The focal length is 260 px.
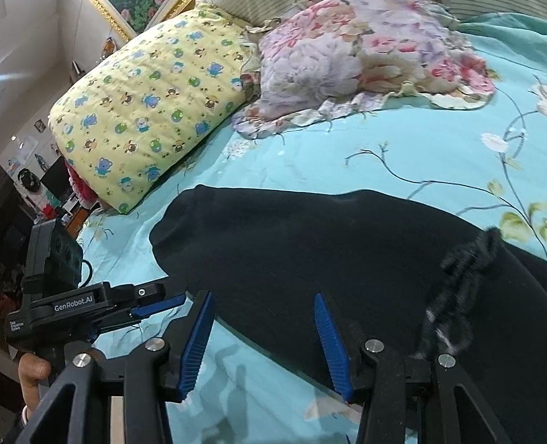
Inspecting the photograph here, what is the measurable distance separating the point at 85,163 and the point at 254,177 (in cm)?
33.8

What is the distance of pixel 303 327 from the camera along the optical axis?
0.614ft

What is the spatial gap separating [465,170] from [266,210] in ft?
0.724

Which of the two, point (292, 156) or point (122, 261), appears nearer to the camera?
point (292, 156)

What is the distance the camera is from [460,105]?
240mm

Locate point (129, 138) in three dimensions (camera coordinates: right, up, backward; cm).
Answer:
(-28.2, 16.7, -42.9)

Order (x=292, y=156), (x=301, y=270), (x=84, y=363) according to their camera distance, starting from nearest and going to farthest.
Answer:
(x=84, y=363), (x=301, y=270), (x=292, y=156)

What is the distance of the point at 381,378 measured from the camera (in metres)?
0.060

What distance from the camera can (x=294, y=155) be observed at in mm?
357

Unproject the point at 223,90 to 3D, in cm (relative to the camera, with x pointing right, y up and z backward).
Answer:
(-10.1, 27.7, -48.0)

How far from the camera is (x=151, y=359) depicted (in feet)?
0.214

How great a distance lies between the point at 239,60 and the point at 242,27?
0.116 meters

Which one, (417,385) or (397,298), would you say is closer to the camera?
(417,385)

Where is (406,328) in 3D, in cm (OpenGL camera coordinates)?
(9.1, -7.1, -14.6)

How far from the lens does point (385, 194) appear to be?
217 mm

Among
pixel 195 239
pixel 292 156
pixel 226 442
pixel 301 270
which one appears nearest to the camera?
pixel 226 442

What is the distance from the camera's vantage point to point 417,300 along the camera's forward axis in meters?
0.153

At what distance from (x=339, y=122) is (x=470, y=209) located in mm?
233

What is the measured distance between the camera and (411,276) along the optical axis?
0.165 metres

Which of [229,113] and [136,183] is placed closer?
[136,183]

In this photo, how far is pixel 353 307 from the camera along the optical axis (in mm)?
177

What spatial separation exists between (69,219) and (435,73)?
2.657 m

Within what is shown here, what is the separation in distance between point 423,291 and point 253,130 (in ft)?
1.330
